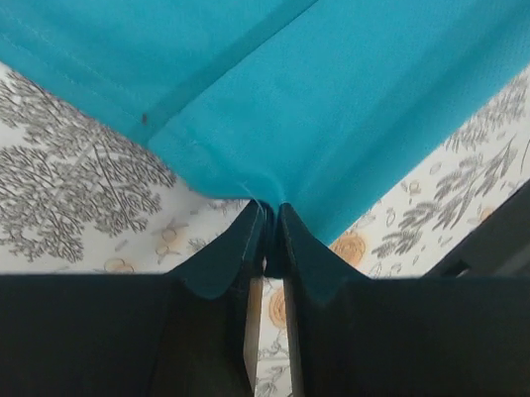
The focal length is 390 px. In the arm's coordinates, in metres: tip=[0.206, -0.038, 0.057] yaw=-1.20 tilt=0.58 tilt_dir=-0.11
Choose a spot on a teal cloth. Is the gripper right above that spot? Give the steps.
Teal cloth: pixel (291, 60)
Spot straight below the gripper: (247, 172)
Offset right in the image ≈ 0.023 m
Offset up in the image ≈ 0.050 m
Image right, in the arm's axes = (cos(yaw), sin(yaw)) = (cos(-1.20), sin(-1.20)) = (0.362, -0.932)
Image up, in the arm's axes = (-sin(yaw), cos(yaw)) = (0.932, 0.362)
Move = offset right · image right + offset up · image up = 0.023 · (0.362, -0.932) + 0.050 · (0.932, 0.362) = (0.055, -0.003) m
Goal = tip + move = (0.206, -0.038) + (0.055, -0.003) = (0.261, -0.041) m
Distance to move = √(0.055² + (-0.003)²) = 0.055 m
Lined up (within 0.02 m)? 0.055 ≥ 0.02, so no
